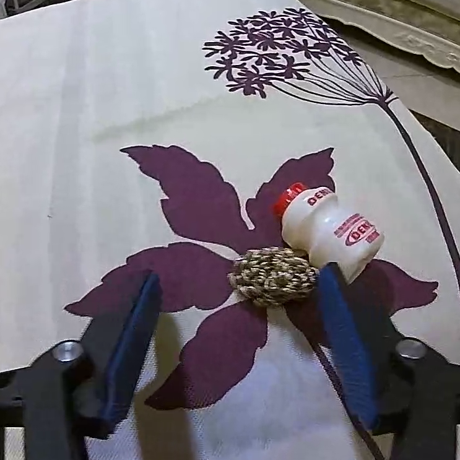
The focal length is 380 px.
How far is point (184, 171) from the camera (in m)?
0.17
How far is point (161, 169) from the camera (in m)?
0.17
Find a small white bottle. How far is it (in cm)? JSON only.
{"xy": [330, 229], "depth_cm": 12.4}
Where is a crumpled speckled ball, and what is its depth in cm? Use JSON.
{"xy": [272, 277], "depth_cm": 12.8}
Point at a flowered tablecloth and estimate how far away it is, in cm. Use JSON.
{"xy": [17, 151], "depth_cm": 17.1}
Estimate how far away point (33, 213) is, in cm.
14.8
